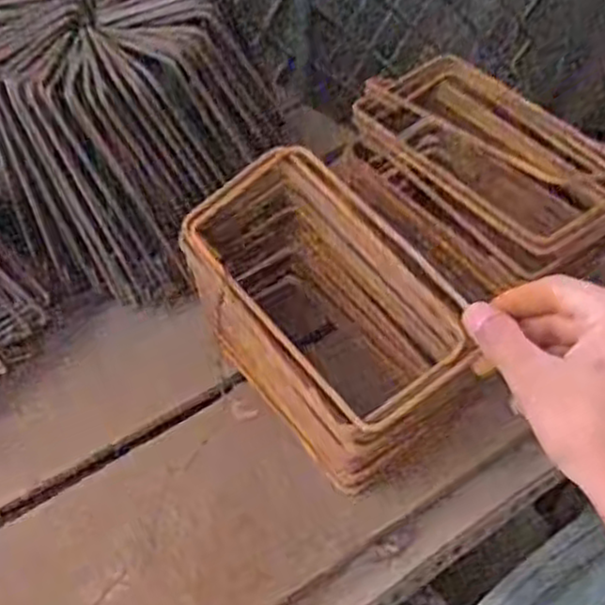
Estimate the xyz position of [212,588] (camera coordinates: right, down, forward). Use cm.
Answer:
(-6.0, 19.1, 48.6)

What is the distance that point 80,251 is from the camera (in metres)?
0.625

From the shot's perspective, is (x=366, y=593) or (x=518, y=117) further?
(x=518, y=117)

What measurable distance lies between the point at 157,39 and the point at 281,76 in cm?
69.0

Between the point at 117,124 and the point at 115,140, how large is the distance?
0.012 m

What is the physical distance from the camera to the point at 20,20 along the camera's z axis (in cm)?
59.8

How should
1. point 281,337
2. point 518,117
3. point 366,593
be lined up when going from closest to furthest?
1. point 281,337
2. point 366,593
3. point 518,117

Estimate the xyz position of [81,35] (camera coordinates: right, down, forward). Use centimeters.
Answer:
(-16.9, -20.3, 58.6)

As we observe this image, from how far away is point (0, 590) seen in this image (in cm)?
49.9

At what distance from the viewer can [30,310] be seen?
1.959ft

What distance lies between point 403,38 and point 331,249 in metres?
0.938

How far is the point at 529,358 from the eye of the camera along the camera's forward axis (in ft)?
1.280

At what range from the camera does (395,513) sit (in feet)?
1.701

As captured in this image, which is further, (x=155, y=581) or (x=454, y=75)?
(x=454, y=75)

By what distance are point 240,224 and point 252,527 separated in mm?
226

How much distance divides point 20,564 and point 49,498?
2.10 inches

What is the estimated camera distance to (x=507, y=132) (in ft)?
1.948

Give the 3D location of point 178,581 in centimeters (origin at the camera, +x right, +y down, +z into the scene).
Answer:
(-8.3, 18.7, 48.8)

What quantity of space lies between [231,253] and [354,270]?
0.099 meters

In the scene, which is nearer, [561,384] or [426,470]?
[561,384]

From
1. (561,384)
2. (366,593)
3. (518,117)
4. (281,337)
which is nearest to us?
(561,384)

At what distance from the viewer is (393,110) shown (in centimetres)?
58.6

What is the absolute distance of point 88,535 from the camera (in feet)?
1.701
